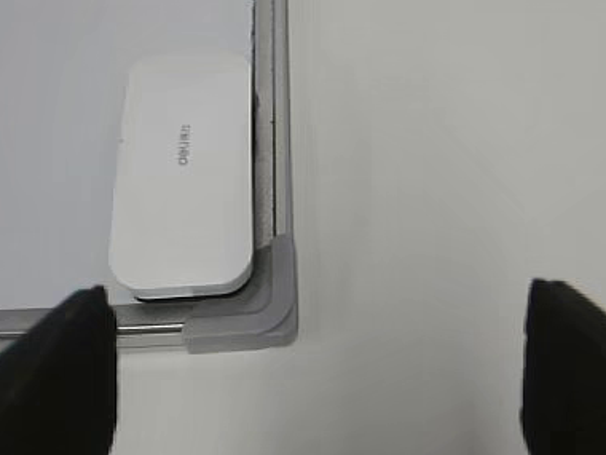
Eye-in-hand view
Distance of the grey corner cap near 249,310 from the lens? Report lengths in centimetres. The camera is 35.0 cm from the grey corner cap near 249,310.
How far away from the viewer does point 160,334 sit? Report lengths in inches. Close to 13.9 in.
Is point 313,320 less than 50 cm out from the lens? yes
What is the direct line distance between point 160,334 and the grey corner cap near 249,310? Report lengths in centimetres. It's about 4.1 cm.
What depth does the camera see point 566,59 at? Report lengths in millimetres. Roughly 430 mm.
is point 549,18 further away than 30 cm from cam yes
